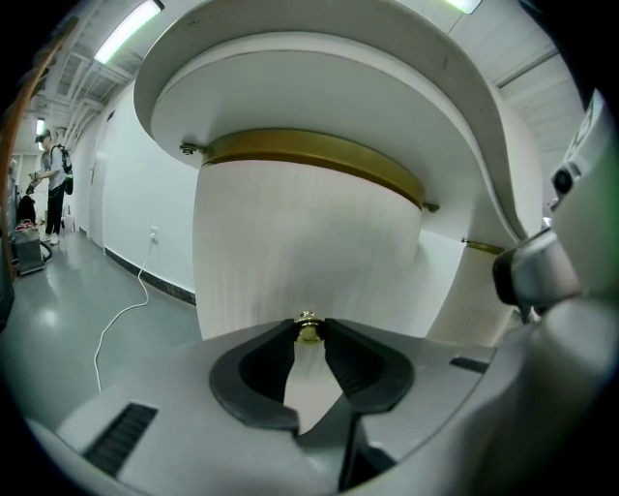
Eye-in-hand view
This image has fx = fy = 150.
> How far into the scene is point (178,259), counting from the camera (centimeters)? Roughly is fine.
Maybe 78 centimeters.
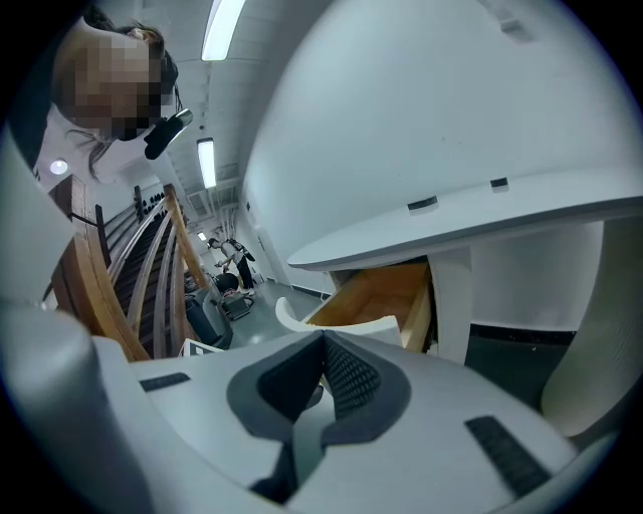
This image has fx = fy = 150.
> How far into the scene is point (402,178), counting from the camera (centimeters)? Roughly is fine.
Maybe 63 centimeters.
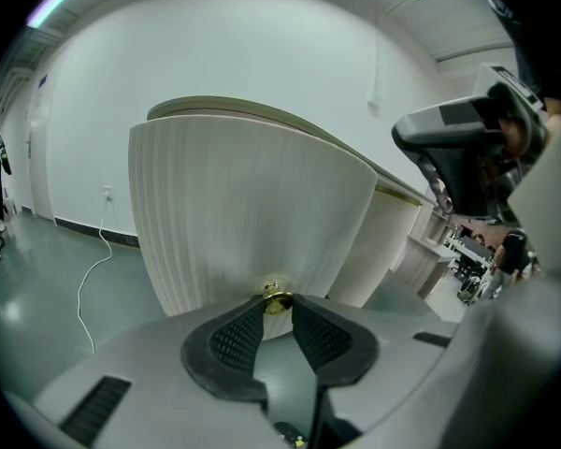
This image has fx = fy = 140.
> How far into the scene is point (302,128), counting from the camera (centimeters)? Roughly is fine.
Maybe 19 centimeters.
